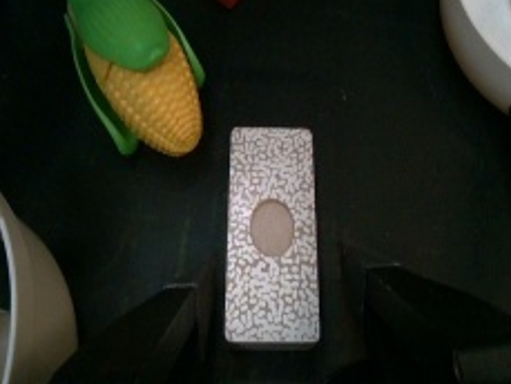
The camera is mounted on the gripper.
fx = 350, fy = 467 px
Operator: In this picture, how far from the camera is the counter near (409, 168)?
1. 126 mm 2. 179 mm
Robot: 2.
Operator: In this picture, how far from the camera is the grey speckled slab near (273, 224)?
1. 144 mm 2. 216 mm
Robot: 1.
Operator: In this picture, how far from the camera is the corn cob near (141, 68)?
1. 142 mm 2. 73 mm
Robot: 1.
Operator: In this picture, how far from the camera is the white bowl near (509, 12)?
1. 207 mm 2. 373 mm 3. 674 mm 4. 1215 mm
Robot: 1.
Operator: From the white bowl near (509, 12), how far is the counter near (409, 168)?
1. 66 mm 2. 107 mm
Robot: 2.
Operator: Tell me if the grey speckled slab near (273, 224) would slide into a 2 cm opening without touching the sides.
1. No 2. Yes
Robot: 1.
